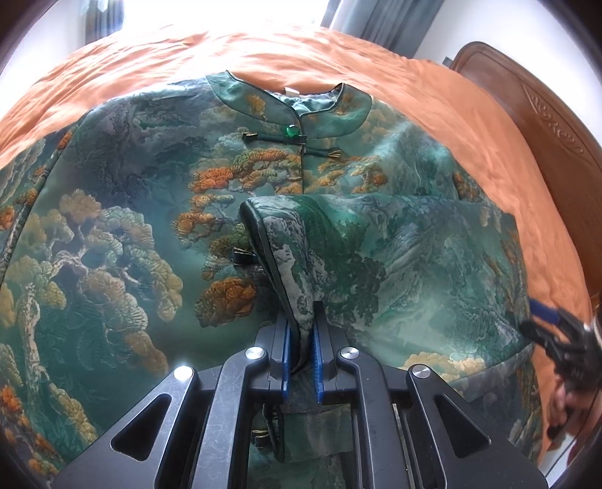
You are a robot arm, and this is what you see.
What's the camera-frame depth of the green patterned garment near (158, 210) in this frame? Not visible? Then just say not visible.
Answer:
0.109 m
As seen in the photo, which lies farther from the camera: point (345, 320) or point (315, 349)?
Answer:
Point (345, 320)
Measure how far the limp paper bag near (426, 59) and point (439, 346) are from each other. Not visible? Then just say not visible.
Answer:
not visible
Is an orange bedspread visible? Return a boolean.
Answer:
True
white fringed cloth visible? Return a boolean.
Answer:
False
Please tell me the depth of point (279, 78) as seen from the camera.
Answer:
0.243 m
